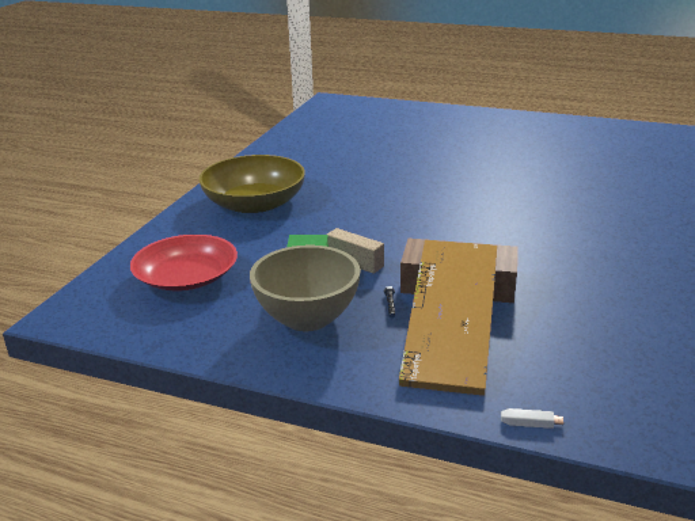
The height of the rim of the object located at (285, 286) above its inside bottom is 1.8 in.
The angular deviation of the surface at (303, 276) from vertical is 30°.
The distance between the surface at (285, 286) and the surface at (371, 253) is 3.8 in.
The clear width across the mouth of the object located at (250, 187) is 4.7 in.
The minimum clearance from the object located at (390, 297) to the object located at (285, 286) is 1.5 in.
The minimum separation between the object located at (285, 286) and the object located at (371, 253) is 2.1 in.
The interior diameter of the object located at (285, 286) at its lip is 3.5 in.
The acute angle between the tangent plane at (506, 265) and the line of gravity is 88°.
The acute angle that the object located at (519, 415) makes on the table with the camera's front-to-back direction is 81°.
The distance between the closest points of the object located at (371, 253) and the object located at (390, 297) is 1.6 in.
